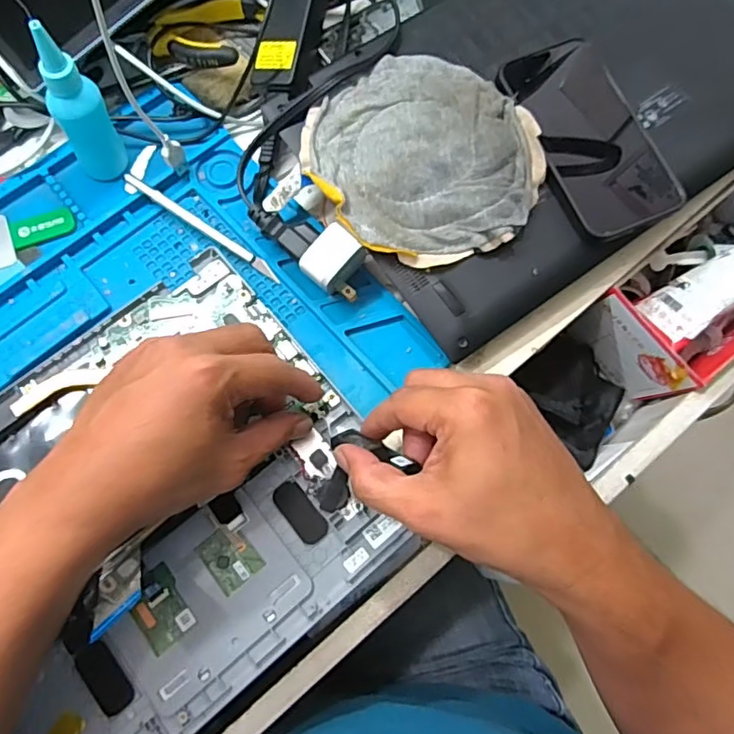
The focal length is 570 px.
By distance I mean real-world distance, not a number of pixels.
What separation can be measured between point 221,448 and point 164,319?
0.137 meters

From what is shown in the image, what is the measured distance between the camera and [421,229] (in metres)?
0.384

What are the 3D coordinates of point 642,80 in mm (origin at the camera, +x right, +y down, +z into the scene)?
(203, -215, 439)

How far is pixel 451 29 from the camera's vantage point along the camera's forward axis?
0.437 meters

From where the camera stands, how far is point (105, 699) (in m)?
0.315

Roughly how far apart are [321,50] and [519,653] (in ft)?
1.741

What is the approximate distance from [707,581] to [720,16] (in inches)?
37.15

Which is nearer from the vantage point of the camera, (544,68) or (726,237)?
(726,237)

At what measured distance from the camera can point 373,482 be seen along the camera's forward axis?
0.305 m

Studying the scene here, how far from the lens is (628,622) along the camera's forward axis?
28.4 centimetres

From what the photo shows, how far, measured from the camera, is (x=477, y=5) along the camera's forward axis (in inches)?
17.43

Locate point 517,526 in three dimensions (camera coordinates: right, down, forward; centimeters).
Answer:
(6.8, 7.4, 27.5)

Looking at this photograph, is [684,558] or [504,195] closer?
[504,195]

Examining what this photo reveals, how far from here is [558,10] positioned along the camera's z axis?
17.45 inches

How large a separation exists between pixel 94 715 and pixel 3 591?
0.123m

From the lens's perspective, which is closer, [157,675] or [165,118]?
[157,675]

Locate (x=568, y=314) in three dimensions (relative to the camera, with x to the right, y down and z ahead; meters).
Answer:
(0.139, -0.038, 0.415)

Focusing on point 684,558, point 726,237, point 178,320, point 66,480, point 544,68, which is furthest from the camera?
point 684,558

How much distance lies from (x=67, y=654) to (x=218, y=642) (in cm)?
8.7

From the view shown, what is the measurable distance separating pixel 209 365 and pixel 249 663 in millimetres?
182

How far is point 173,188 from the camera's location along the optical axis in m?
0.412

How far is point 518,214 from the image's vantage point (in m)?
0.388

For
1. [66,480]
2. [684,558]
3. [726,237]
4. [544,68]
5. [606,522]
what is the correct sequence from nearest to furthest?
1. [66,480]
2. [606,522]
3. [726,237]
4. [544,68]
5. [684,558]
